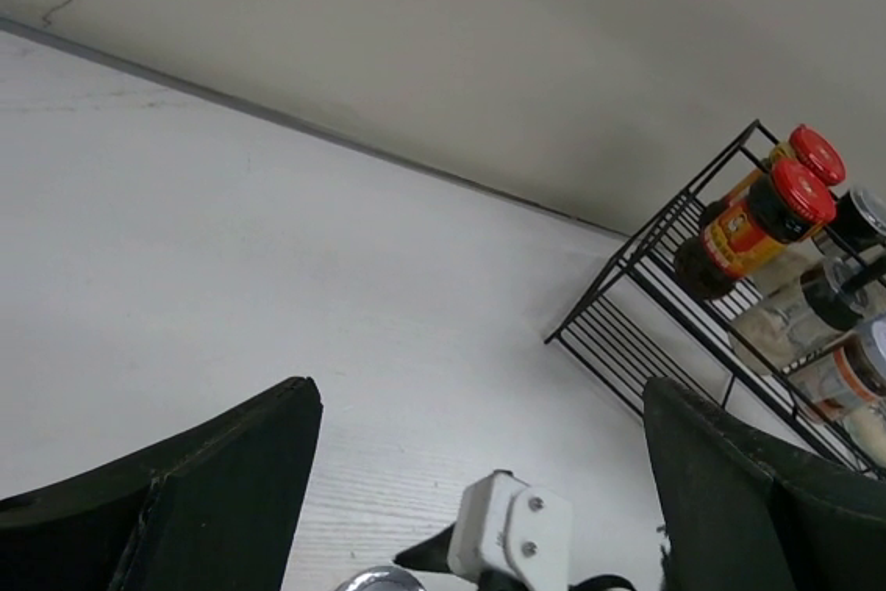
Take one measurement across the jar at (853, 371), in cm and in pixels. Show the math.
True size ≈ 5.6 cm
Endpoints: (841, 343), (867, 402)
Size in the image = sqrt((867 - 841)^2 + (402 - 343)^2) = 64 px
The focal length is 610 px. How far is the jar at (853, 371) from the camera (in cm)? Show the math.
Distance = focal length * true size / size in the image = 610 * 5.6 / 64 = 53.4 cm
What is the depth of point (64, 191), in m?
0.472
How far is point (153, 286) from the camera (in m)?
0.469
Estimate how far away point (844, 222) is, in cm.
56.8
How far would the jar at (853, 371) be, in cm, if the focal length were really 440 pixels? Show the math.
Distance = focal length * true size / size in the image = 440 * 5.6 / 64 = 38.5 cm
